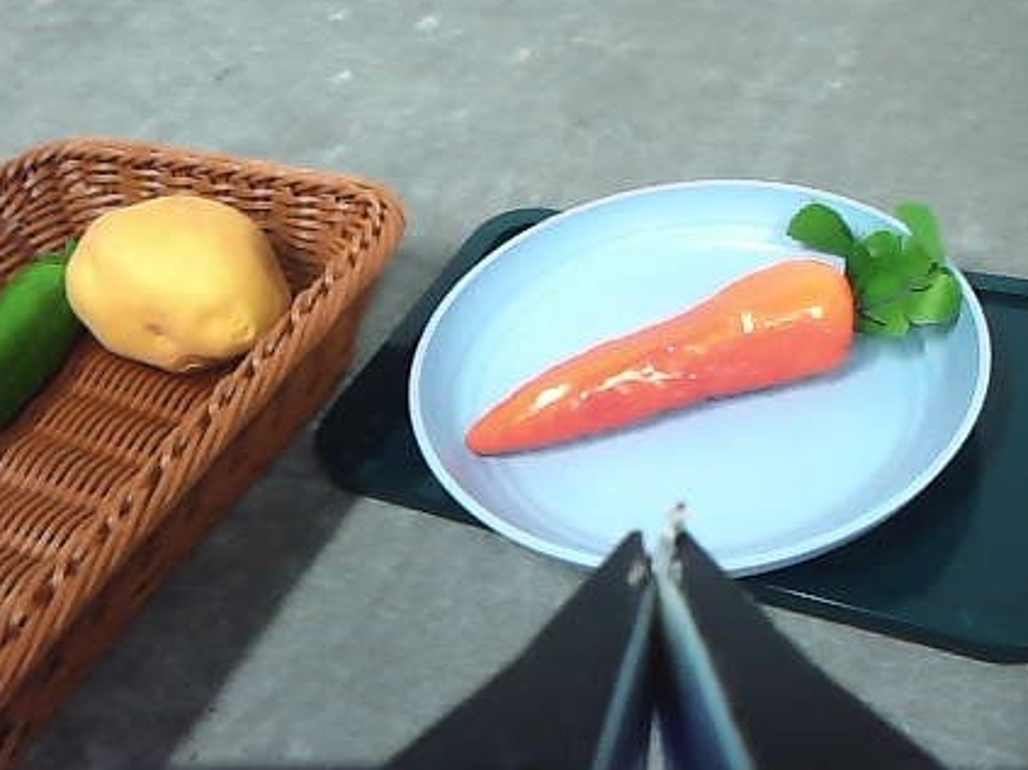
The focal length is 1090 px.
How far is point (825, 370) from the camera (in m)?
0.380
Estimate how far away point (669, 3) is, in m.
0.646
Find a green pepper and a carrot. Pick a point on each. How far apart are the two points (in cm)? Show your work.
Green pepper: pixel (18, 346), depth ≈ 40.4 cm
Carrot: pixel (778, 326), depth ≈ 36.8 cm
Offset across the image ≈ 27.5 cm
Depth offset = 40.4 - 36.8 = 3.6 cm
Straight-line distance = sqrt(offset across the image^2 + depth offset^2) = sqrt(27.5^2 + 3.6^2) = 27.7 cm
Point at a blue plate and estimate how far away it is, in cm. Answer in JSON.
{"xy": [786, 472], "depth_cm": 36.0}
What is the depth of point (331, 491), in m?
0.387
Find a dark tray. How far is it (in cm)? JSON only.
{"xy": [980, 569], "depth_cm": 32.8}
